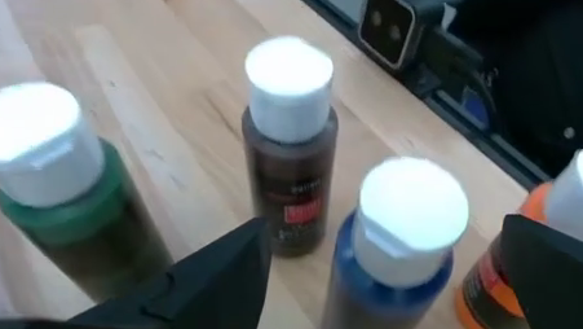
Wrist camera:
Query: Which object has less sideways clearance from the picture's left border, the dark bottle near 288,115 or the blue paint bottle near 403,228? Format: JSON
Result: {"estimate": "the dark bottle"}
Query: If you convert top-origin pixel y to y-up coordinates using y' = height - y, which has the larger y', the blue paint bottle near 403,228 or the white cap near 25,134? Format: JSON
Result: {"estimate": "the white cap"}
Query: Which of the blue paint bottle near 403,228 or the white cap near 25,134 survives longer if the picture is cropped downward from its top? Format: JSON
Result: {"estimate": "the blue paint bottle"}
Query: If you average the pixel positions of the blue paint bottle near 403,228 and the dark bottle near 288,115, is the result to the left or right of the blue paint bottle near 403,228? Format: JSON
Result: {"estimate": "left"}
